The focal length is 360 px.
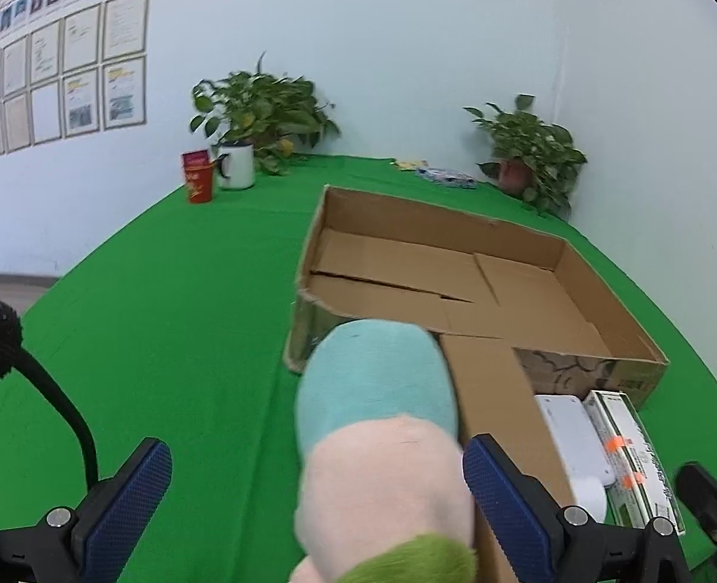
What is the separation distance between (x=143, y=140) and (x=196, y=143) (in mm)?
287

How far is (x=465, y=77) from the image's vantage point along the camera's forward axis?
1.207 meters

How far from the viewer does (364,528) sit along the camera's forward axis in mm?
134

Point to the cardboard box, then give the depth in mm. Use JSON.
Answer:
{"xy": [610, 303], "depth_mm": 480}

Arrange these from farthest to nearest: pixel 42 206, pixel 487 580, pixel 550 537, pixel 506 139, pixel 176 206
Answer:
pixel 42 206
pixel 506 139
pixel 176 206
pixel 487 580
pixel 550 537

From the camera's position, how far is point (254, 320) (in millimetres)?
392

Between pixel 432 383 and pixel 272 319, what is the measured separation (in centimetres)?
23.7

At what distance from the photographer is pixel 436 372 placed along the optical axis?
0.222 m

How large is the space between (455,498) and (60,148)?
2.131 m

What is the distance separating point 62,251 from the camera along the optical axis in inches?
63.24

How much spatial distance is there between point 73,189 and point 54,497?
1948 mm

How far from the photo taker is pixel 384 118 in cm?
133.0

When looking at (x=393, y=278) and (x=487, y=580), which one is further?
(x=393, y=278)

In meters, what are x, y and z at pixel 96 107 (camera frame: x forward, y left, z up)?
(1.224, 1.181, 0.933)

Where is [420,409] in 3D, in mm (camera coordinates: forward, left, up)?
(190, -35, -63)

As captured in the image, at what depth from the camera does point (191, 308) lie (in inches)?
15.52

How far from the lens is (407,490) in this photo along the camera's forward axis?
0.147 metres
